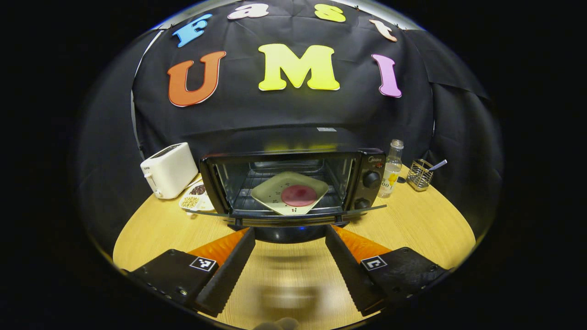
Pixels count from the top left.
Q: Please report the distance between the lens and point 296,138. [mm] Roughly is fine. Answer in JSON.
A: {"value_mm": 279}
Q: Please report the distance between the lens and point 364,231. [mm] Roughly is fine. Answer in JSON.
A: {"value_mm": 262}
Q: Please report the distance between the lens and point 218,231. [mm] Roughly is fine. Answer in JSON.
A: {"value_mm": 275}
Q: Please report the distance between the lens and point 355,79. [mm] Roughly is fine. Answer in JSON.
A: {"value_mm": 484}
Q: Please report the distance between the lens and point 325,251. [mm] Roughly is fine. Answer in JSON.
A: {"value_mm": 231}
